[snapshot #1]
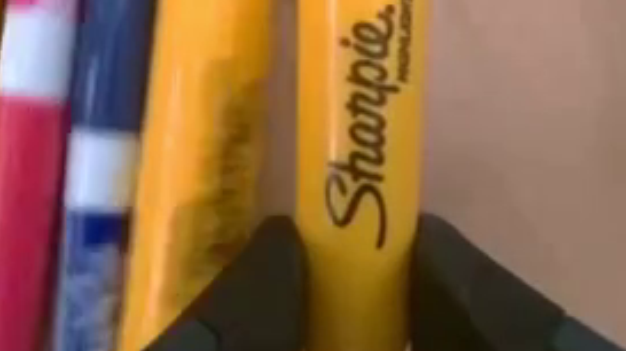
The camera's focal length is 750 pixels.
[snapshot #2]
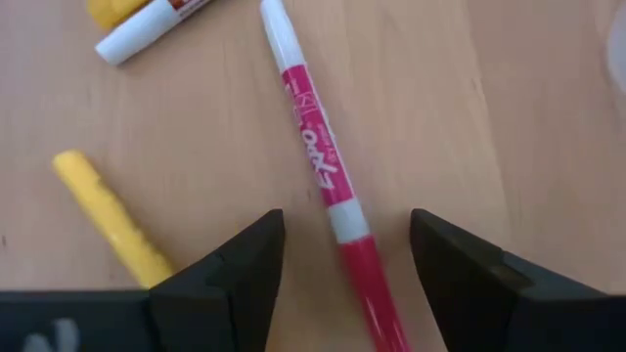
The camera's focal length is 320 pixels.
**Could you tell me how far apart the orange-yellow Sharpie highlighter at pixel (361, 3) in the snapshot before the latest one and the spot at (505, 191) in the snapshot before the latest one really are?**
Approximately 0.050 metres.

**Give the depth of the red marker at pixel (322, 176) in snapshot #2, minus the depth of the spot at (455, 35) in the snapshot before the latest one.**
-0.022 metres.

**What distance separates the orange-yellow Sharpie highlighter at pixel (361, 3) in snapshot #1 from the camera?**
Approximately 0.091 metres.

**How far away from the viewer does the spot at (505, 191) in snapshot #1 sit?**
Approximately 0.127 metres.

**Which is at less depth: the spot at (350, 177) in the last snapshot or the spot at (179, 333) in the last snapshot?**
The spot at (179, 333) in the last snapshot.

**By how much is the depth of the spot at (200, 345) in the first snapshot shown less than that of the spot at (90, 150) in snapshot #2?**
0.039 metres.

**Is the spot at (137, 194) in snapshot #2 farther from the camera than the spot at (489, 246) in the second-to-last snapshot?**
Nope.

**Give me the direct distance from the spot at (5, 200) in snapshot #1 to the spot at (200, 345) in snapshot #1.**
Approximately 0.054 metres.

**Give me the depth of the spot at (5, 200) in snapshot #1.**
Approximately 0.108 metres.

